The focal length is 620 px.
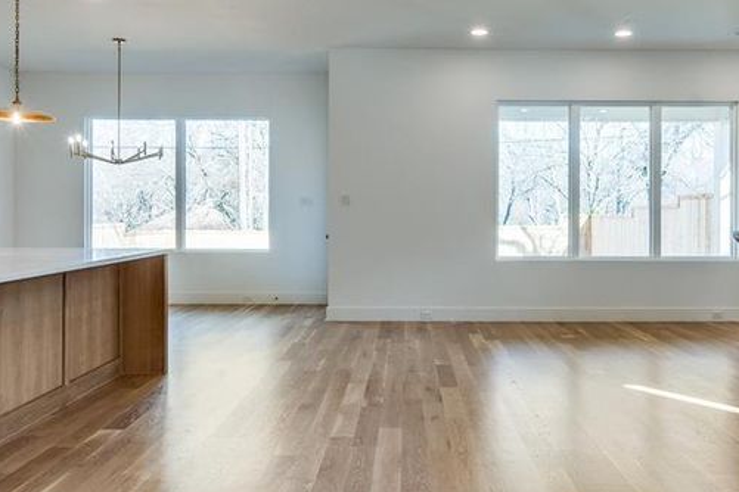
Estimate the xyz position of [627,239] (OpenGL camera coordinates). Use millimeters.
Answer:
(2891, 79, -6698)

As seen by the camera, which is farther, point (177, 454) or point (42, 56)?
point (42, 56)

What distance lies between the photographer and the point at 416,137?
265 inches

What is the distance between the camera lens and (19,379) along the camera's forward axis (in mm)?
3556

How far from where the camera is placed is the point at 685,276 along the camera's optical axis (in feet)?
21.6

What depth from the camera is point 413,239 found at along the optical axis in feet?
22.3

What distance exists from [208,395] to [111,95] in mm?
5554

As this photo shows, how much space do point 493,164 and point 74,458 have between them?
4854 millimetres

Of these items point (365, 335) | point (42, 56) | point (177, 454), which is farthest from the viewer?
point (42, 56)

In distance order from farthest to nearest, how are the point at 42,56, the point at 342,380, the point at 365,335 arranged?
the point at 42,56, the point at 365,335, the point at 342,380

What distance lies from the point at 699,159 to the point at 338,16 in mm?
4248

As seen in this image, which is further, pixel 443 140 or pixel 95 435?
pixel 443 140

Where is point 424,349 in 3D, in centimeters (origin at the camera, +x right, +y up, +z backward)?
(49, -89, -541)

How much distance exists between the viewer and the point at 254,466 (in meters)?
3.01

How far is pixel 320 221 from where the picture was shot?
8200 mm

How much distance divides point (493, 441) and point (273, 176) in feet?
18.6

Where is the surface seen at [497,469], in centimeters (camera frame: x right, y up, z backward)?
(60, -103, -288)

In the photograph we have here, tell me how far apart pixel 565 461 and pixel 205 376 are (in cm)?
274

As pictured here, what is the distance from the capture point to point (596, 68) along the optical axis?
21.6ft

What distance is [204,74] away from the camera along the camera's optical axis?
8.20 metres

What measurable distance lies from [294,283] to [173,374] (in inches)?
140

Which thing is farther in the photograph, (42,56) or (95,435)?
(42,56)

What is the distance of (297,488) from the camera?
2758mm
